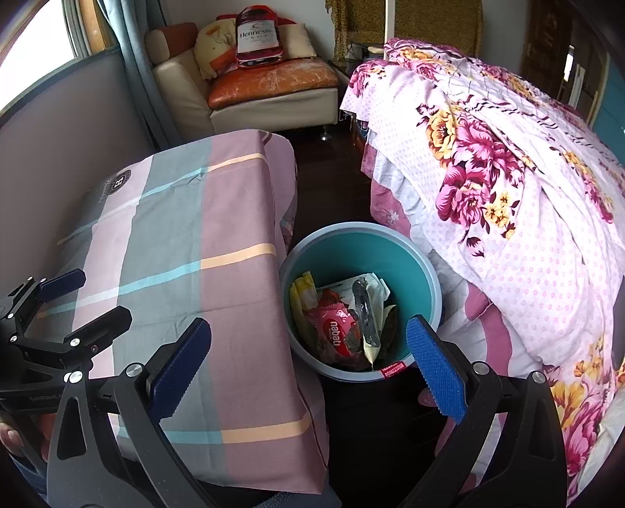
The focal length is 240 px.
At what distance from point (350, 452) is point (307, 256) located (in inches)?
19.98

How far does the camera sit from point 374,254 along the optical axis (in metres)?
0.415

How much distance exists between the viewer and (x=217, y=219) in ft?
1.085

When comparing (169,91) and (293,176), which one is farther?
(169,91)

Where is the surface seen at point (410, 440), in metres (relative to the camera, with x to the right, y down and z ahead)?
(0.260, 0.480, 0.432)

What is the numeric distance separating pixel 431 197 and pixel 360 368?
1.080 feet

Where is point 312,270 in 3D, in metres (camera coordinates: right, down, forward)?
(0.007, 0.032, 0.420)

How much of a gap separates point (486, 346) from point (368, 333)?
8.60 inches

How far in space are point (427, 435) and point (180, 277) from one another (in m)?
0.663

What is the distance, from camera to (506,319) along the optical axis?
24.5 centimetres

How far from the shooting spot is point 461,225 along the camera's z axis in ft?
1.112

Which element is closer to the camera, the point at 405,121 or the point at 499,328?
the point at 499,328

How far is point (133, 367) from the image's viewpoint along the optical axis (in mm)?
62

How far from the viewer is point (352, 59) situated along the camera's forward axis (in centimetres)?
126.0

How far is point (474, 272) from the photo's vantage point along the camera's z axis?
30.6cm

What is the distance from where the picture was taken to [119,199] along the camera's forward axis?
40.1cm

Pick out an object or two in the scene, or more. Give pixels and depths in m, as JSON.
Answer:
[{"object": "bed", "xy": [508, 176], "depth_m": 0.253}, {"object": "sofa", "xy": [273, 90], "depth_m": 0.929}, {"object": "counter", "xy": [203, 242], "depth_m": 0.311}, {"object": "bin", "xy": [425, 265], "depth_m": 0.328}, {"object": "trash", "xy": [343, 324], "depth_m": 0.324}]

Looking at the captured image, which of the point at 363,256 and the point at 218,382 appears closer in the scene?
the point at 218,382
